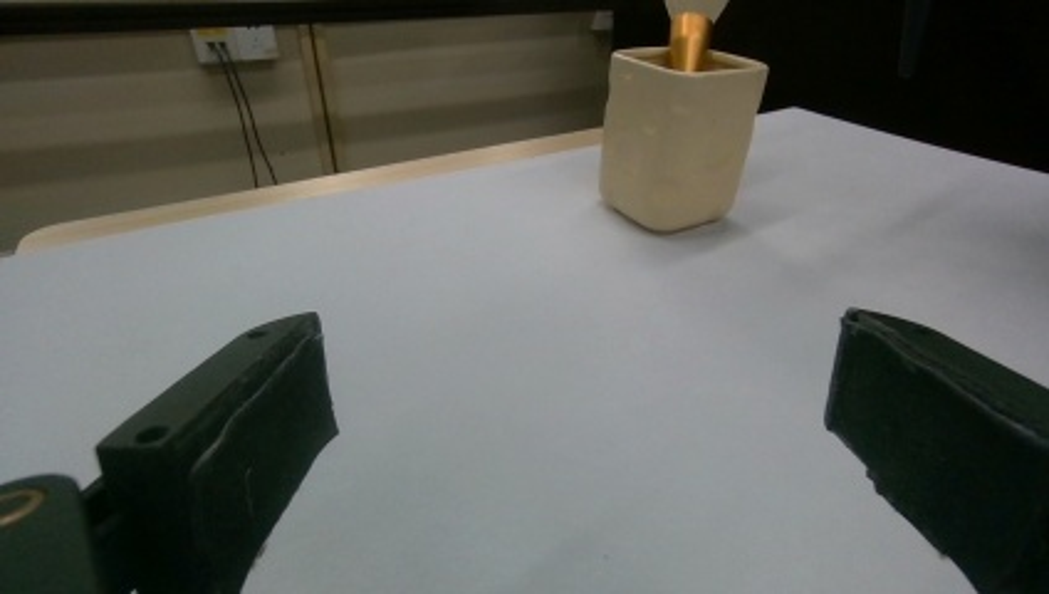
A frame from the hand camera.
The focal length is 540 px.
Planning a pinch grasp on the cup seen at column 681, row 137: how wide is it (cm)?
Around 9.8 cm
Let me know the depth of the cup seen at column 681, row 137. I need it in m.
Around 0.332 m
